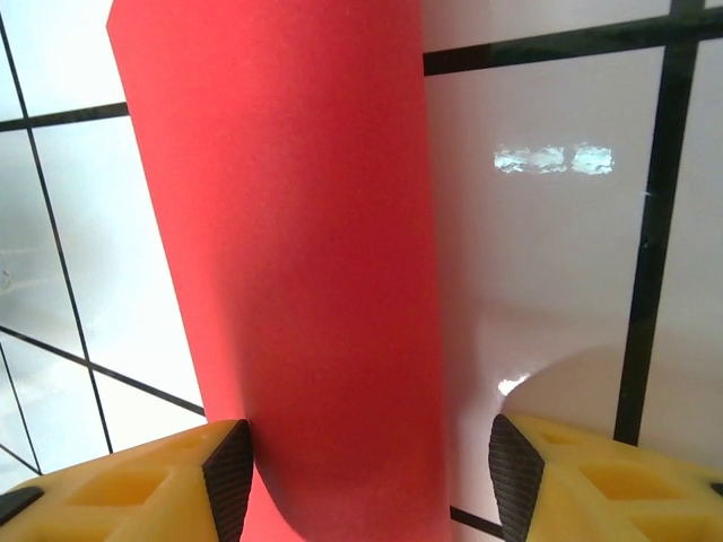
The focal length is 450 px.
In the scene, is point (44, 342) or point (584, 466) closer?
point (584, 466)

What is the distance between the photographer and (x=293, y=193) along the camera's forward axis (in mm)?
72

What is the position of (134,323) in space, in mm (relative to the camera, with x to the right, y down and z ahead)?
(-83, 17, 163)

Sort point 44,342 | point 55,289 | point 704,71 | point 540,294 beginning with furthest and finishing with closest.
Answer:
1. point 44,342
2. point 55,289
3. point 540,294
4. point 704,71

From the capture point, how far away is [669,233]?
69mm

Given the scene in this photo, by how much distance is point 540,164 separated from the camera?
0.076m

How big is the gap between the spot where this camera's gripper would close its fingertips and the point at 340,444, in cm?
1.1

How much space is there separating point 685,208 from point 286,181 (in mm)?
61

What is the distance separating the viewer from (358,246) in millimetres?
73

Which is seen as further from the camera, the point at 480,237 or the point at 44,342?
the point at 44,342

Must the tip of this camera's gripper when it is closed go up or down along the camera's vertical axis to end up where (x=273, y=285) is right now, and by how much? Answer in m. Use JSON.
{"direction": "up", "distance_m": 0.033}

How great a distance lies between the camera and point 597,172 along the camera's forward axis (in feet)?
0.236

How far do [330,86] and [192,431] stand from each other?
0.065 metres

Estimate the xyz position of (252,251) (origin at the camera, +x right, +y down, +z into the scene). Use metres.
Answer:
(-0.019, -0.004, 0.078)

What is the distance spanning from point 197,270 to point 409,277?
45 mm

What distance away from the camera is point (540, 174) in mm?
76

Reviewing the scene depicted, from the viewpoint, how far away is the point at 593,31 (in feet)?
0.219

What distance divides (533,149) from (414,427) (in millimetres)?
55

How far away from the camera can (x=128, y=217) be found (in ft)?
0.479

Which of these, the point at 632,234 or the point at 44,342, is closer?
the point at 632,234

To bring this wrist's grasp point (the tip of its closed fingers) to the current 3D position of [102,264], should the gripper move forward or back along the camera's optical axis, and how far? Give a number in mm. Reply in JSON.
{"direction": "forward", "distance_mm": 71}

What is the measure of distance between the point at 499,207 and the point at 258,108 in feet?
0.149

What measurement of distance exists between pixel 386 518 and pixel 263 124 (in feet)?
0.258

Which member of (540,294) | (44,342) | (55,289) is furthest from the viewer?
(44,342)

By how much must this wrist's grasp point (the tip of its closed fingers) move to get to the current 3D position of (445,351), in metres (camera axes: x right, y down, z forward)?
(0.016, -0.018, 0.003)

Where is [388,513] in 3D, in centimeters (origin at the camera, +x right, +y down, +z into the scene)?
(0.5, 4.8, 9.0)

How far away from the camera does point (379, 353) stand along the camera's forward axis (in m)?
0.079
